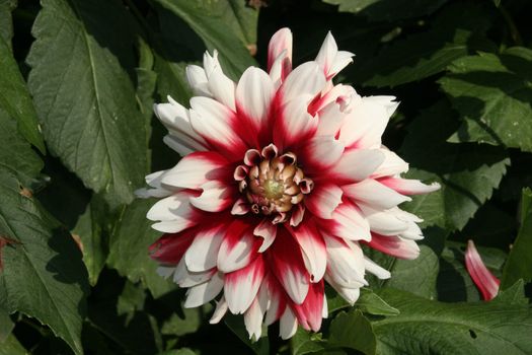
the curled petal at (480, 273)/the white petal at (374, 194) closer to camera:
The white petal
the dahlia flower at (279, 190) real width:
10.6 centimeters
